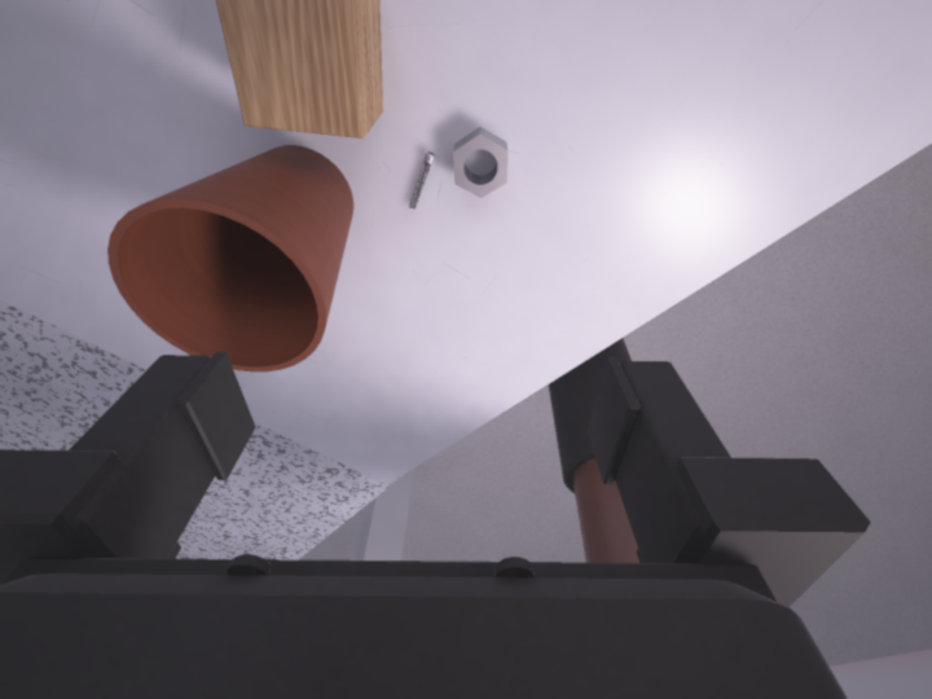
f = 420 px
<question>How much does the wrist need to advance for the fingertips to be even with the cup at (232, 266)? Use a full sentence.</question>
<answer>The fingertips would draw even with the cup at (232, 266) after a forward move of 4 in.</answer>
<question>How far should you strafe to line up with the cube at (306, 64)? Use a full sentence.</question>
<answer>Relative to the jaws, the side-to-side position of the cube at (306, 64) is 2 in left.</answer>
<question>Are my fingertips within 2.4 in of the bolt at (422, 177)?</question>
<answer>no</answer>
<question>Say whether the nut at (480, 180) is less than 10 in from the pincer tips.</question>
<answer>yes</answer>
<question>How far away from the viewer does point (752, 67) sit? Use a full sentence.</question>
<answer>In this image, the depth of point (752, 67) is roughly 7 in.</answer>
<question>How long is a straight line from the fingertips to point (628, 202)? Use a full sentence.</question>
<answer>Distance from the claw tips to point (628, 202) is estimated at 7 in.</answer>
<question>How far is the cube at (306, 64) beyond where the jaws currently end, along the gripper axis? Use a full sentence.</question>
<answer>Counting only the direction the gripper points, the cube at (306, 64) is ahead of the jaw tips by 4 in.</answer>
